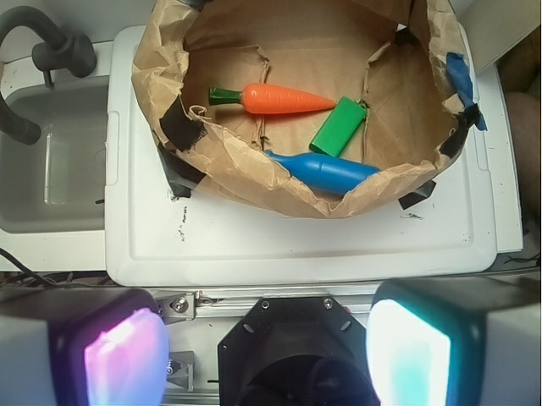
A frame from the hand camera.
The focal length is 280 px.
What's the distance to the orange carrot from the camera position in centimetres? No need to be exact.
27 centimeters.
What's the distance to the crumpled brown paper enclosure from the camera position in centimetres? No need to be exact.
17 centimeters.
What's the distance to the green block from the camera position in centimetres? No need to be exact.
28 centimeters.
What's the distance to the white tray from the camera position in centimetres? No need to be exact.
29 centimeters.
What's the distance to the blue bottle from the camera position in centimetres? No need to be exact.
26 centimeters.
Estimate the physical length of the green block from the picture. Measure in centimetres. No need to be exact.
6 centimeters.
Estimate the distance that separates the green block near [338, 126] and the blue bottle near [329, 172]. Measure in centimetres. No need to be exact.
5 centimeters.
Grasp planning: width of the green block in centimetres? No need to be exact.
3 centimeters.
